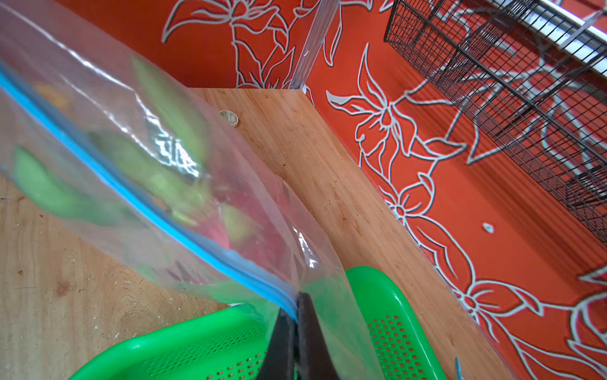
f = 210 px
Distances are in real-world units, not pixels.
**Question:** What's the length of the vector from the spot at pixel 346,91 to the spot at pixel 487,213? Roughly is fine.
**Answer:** 17in

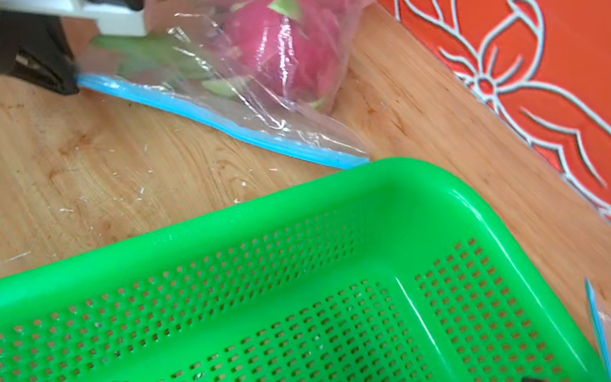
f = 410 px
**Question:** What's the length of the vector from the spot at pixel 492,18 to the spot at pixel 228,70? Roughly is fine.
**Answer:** 14in

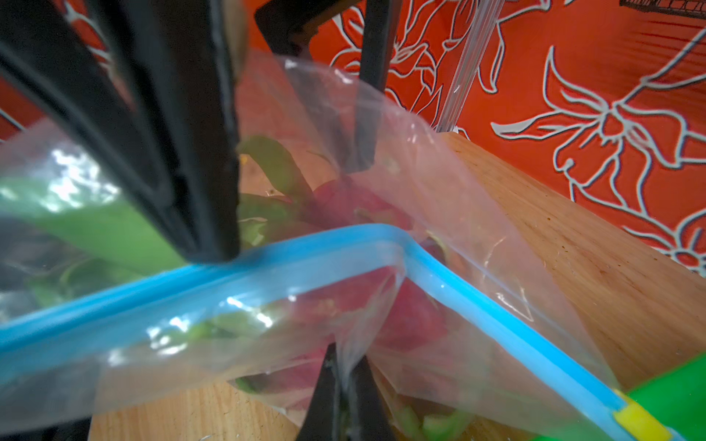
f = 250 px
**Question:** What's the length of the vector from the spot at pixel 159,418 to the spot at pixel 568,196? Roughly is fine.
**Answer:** 28in

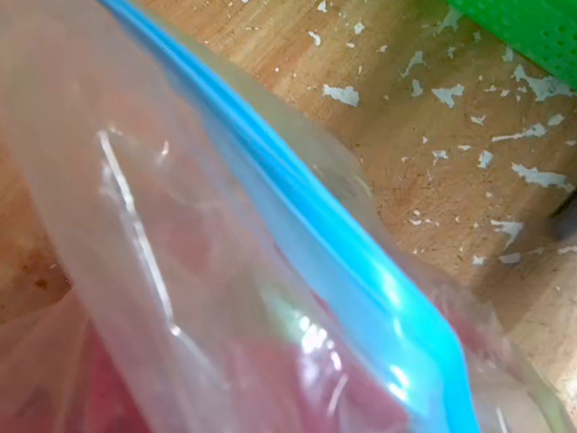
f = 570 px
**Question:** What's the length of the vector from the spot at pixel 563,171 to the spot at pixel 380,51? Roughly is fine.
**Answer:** 4in

